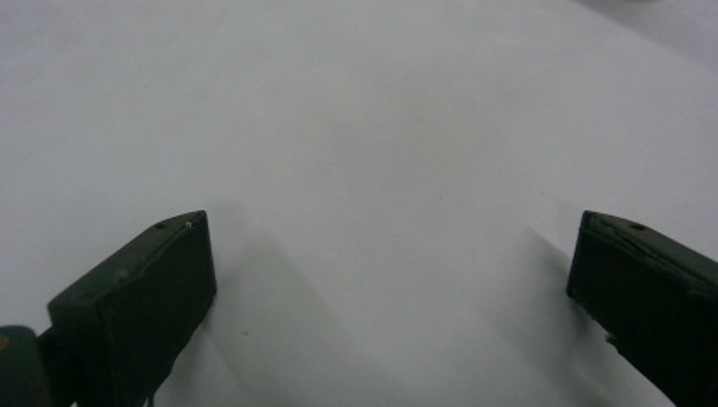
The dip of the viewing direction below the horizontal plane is 64°.
